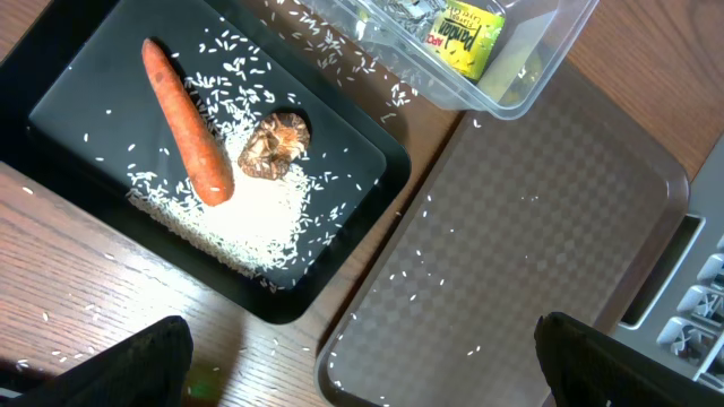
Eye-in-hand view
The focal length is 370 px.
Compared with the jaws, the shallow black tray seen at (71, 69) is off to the left.
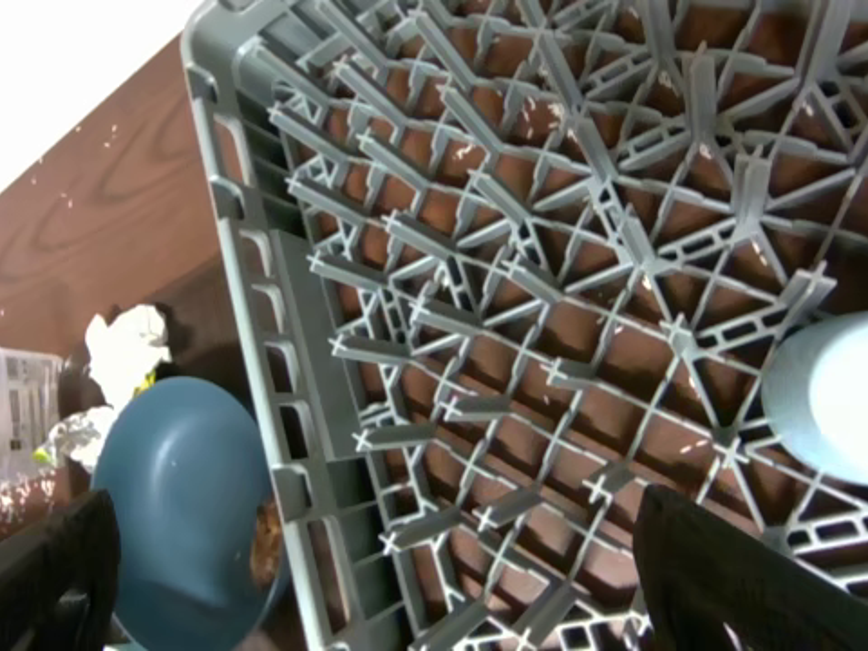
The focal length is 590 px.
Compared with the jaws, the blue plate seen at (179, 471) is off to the left.
